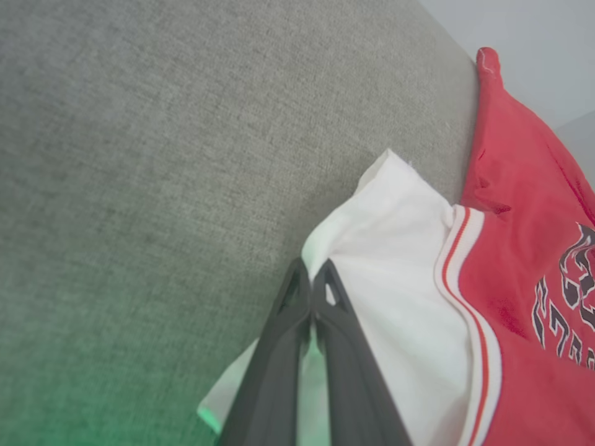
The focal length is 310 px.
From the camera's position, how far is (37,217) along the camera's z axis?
0.09 m

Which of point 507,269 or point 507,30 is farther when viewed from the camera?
point 507,30

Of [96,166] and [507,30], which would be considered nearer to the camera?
[96,166]

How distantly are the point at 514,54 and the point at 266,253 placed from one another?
538 millimetres

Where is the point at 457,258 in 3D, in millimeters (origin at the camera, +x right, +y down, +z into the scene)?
(86, 19, 160)

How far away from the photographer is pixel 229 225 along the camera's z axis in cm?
11.2

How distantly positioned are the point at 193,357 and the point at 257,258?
0.122 ft

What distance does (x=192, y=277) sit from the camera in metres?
0.10

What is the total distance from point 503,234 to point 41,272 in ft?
0.74

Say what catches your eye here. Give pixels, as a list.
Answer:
- white sleeve (392,247)

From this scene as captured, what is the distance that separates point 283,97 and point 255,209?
5.8 cm

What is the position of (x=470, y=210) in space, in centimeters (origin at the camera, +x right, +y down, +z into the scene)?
(10.2, -0.7, 17.3)

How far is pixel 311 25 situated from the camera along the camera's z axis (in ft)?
0.52

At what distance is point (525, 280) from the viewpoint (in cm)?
18.5

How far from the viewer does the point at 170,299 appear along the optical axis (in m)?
0.10

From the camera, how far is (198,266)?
10.4 cm

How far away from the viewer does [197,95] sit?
4.74 inches

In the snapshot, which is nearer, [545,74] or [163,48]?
[163,48]
